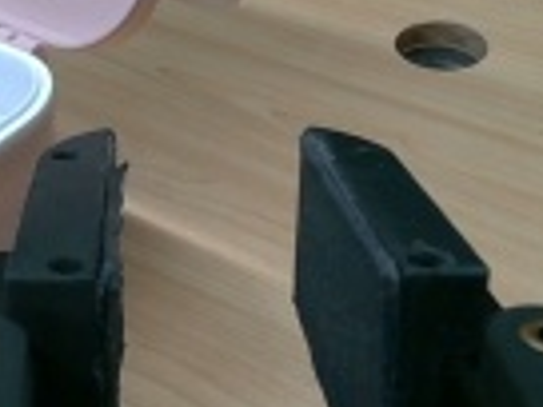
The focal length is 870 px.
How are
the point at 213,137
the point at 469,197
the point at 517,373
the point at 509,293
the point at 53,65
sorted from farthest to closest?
the point at 53,65, the point at 213,137, the point at 469,197, the point at 509,293, the point at 517,373

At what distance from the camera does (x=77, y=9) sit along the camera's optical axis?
1.032ft

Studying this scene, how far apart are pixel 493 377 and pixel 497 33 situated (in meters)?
0.462

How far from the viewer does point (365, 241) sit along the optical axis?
8.4 centimetres

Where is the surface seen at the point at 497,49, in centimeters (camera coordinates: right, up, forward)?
(12.2, 8.6, 49.8)

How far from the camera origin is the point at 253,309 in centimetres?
36.4

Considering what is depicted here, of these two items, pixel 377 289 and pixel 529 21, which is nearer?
pixel 377 289

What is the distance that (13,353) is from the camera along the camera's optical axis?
0.220 feet

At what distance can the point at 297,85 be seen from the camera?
18.76 inches

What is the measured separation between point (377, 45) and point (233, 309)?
207 millimetres

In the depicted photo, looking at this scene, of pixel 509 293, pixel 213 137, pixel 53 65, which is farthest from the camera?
pixel 53 65

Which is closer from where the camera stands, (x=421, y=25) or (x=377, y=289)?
(x=377, y=289)

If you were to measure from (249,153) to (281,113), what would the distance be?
0.117ft

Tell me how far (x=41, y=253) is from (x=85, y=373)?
1.1 centimetres

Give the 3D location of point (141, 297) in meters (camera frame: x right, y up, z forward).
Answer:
(-0.056, -0.039, 0.367)

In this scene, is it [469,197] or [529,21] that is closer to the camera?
[469,197]

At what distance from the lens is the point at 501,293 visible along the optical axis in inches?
14.61

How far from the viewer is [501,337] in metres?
0.075

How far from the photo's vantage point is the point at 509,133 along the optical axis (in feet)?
1.456

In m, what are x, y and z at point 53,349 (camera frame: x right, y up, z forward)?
(-0.019, -0.013, 0.074)

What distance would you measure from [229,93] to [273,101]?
2.4 cm

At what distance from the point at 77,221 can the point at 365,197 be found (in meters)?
0.029

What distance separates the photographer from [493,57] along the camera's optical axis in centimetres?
49.2
